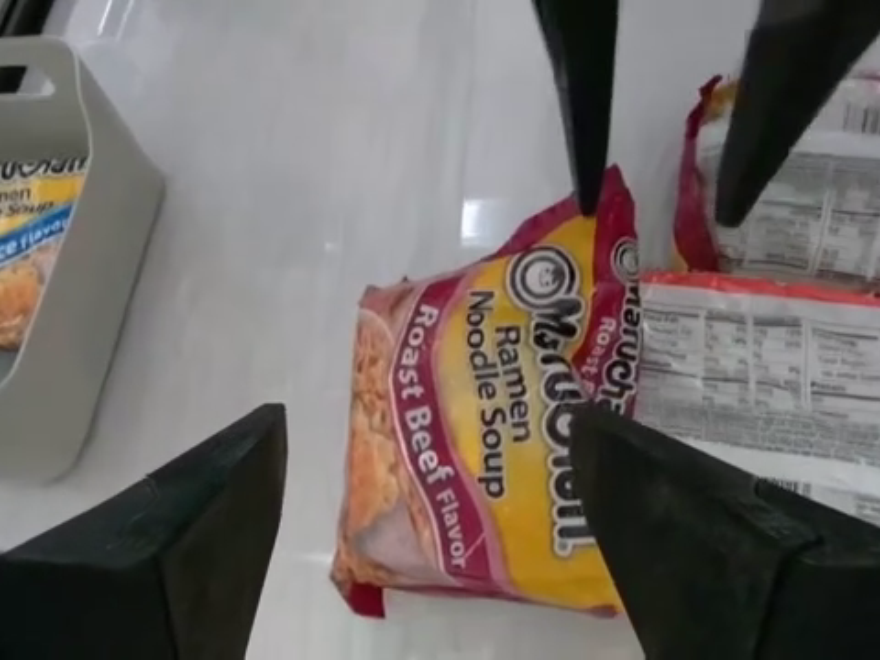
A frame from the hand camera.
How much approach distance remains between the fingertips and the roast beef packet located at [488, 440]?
6.5 centimeters
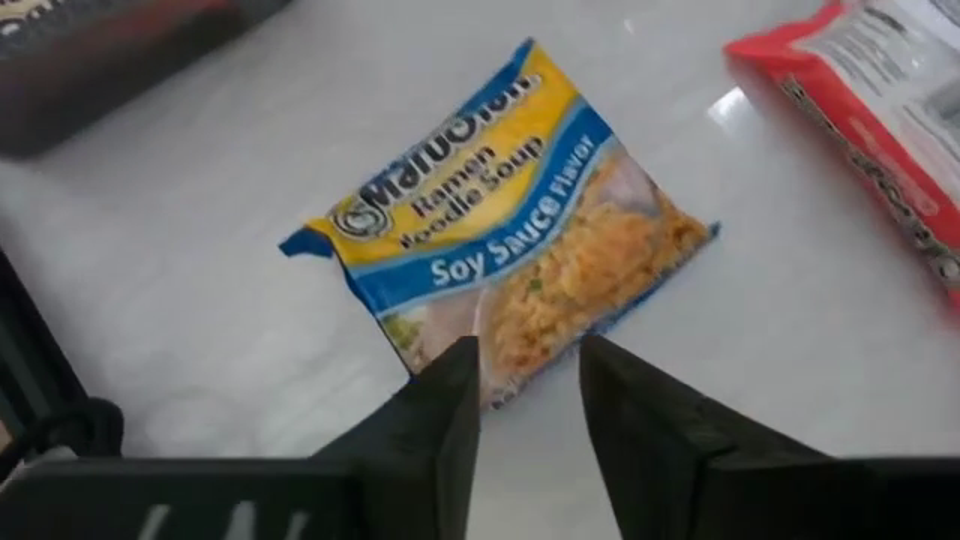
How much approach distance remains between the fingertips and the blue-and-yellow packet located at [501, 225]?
7.5 centimeters
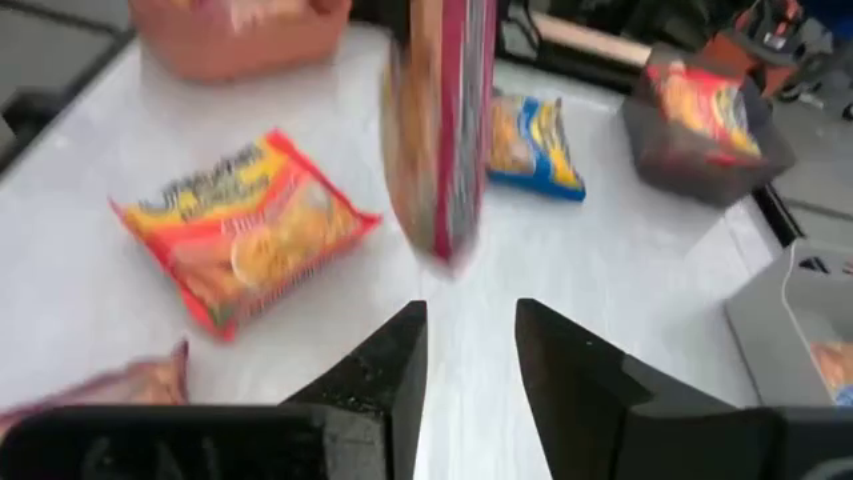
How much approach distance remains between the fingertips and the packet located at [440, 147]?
7.7 centimeters
